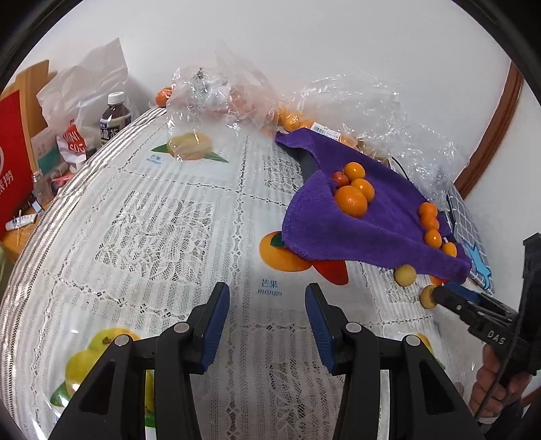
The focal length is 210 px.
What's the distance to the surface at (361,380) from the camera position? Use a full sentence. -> The z-distance from the camera to the surface at (361,380) is 4.8 centimeters.
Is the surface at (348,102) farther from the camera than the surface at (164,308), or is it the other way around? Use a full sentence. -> Of the surface at (348,102) and the surface at (164,308), the camera is farther from the surface at (348,102).
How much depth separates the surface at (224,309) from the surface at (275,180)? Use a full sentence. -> The difference in camera distance, the surface at (275,180) minus the surface at (224,309), is 12.9 centimeters.
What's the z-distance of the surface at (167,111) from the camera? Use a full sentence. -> Relative to the camera, the surface at (167,111) sits at a depth of 19.0 centimeters.
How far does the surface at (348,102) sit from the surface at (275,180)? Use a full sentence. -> The straight-line distance between the surface at (275,180) and the surface at (348,102) is 31.4 centimeters.
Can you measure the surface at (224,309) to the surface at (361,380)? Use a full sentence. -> The distance separating the surface at (224,309) and the surface at (361,380) is roughly 7.3 centimeters.
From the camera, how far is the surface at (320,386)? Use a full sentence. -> The photo places the surface at (320,386) at a depth of 10.1 centimeters.
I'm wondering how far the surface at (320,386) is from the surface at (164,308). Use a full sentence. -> The real-world distance between the surface at (164,308) and the surface at (320,386) is approximately 10.6 centimeters.
